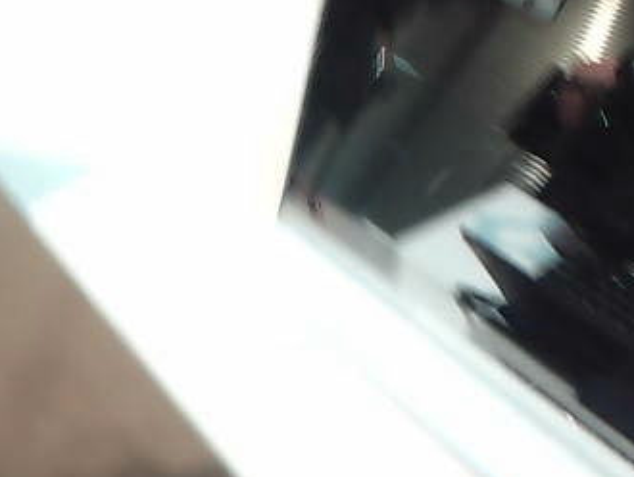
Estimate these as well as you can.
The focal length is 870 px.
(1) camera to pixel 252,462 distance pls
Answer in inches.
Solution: 10.4 in.
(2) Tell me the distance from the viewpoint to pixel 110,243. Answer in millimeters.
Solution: 336 mm.
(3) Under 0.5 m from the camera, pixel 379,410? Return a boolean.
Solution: True
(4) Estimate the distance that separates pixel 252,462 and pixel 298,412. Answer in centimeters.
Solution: 2.0 cm.
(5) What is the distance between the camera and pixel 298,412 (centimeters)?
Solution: 27.1 cm.
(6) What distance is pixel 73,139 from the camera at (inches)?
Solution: 14.9 in.
